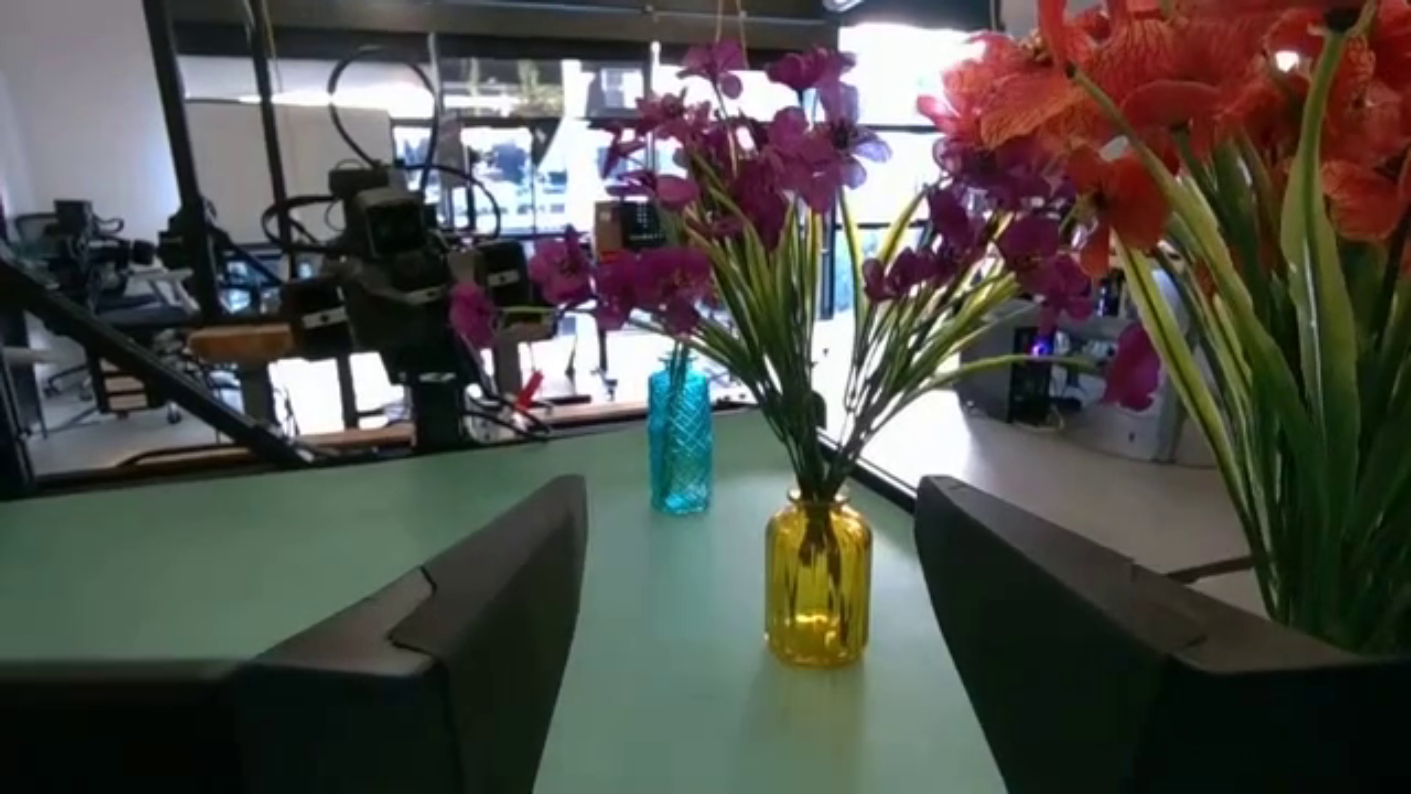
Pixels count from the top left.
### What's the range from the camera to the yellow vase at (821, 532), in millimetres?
Approximately 387 mm

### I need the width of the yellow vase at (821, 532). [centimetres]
Approximately 5.6 cm

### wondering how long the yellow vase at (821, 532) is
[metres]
Approximately 0.091 m

